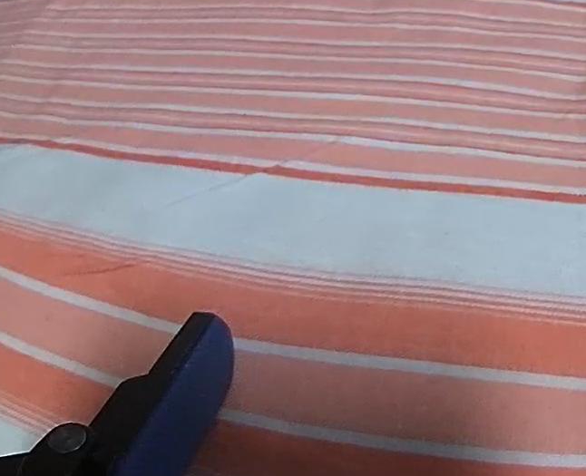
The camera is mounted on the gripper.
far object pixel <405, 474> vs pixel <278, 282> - Pixel <278, 282>
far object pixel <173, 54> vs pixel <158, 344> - Pixel <173, 54>
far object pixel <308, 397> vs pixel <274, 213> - Pixel <274, 213>
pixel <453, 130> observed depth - 14.0cm
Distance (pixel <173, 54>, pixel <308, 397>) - 12.1cm
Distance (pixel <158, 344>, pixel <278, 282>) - 3.2cm
